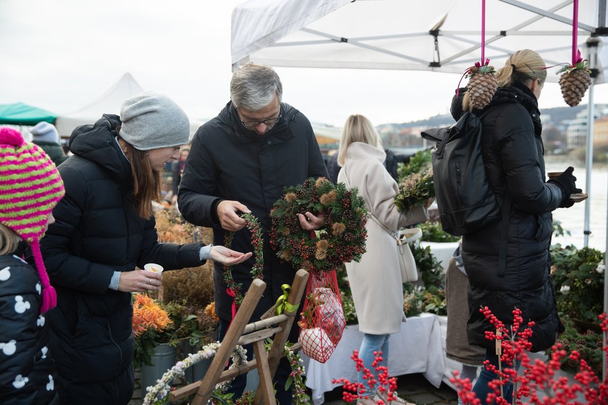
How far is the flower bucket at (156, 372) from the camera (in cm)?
347.7
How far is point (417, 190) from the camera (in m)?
3.084
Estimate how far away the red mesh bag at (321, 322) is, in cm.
198.4
